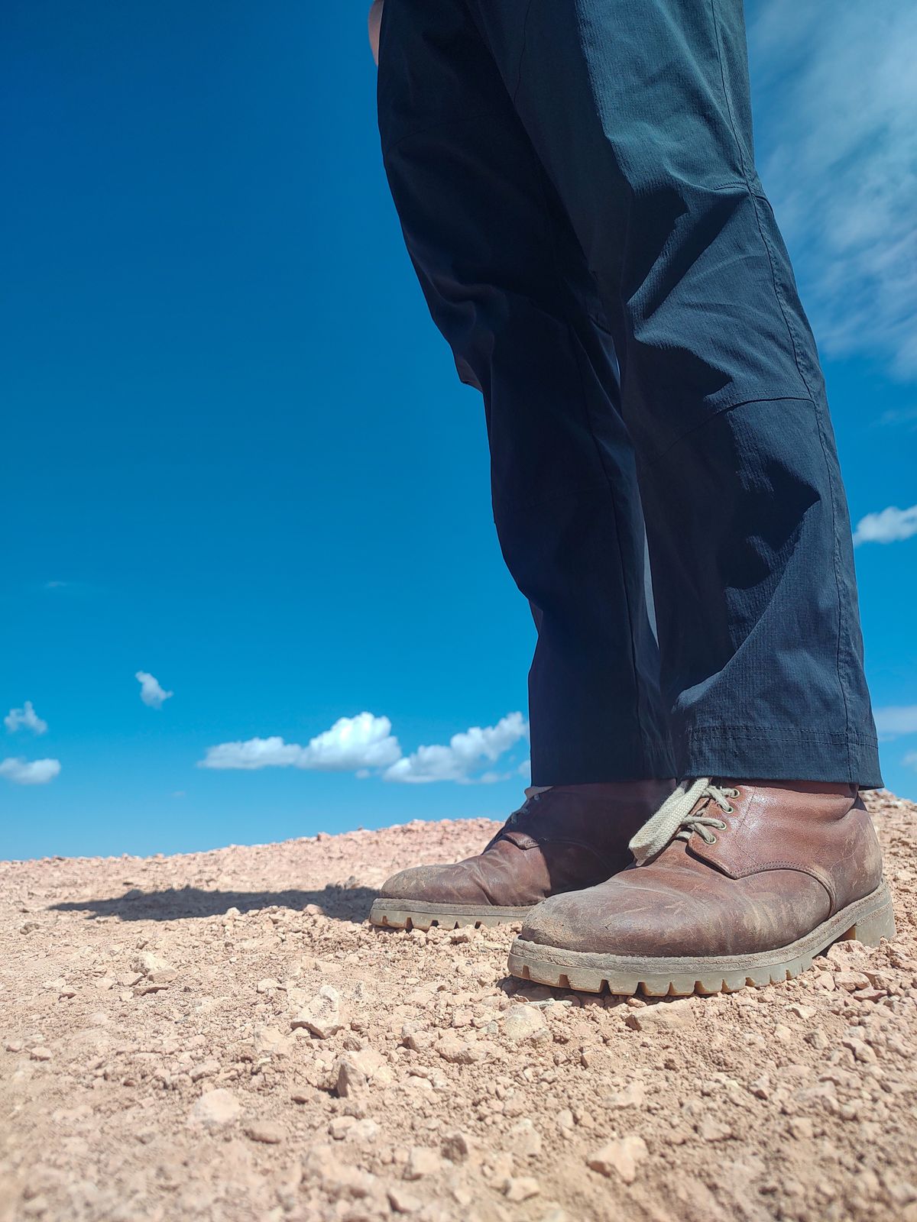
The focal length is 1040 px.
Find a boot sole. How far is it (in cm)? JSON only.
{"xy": [701, 971], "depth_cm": 70.5}
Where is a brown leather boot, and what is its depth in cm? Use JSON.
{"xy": [719, 895], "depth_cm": 73.6}
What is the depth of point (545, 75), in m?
0.902
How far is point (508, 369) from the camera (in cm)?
109.8
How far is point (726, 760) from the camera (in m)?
0.774
